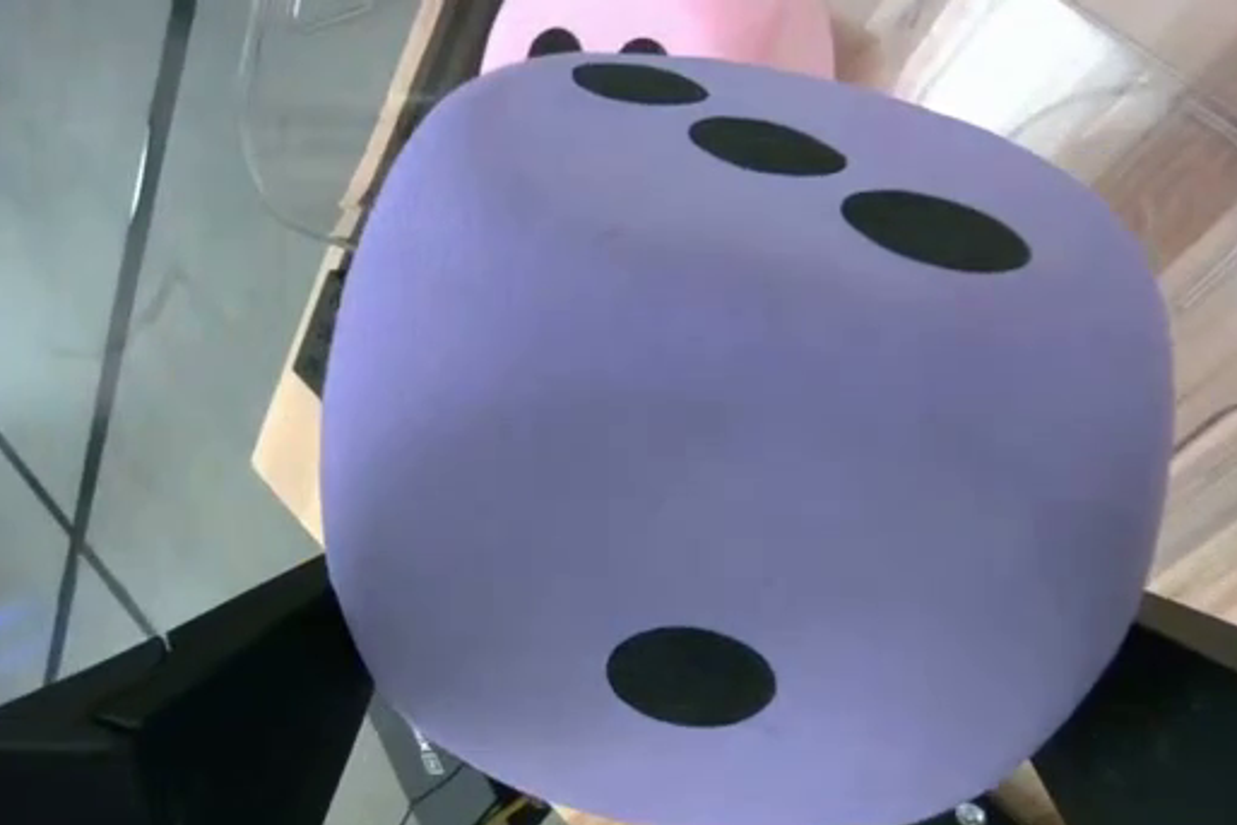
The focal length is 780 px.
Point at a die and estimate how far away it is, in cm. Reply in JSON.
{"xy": [744, 441], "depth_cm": 6.4}
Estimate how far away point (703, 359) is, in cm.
6.3
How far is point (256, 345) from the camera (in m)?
1.87
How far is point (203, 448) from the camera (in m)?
2.12
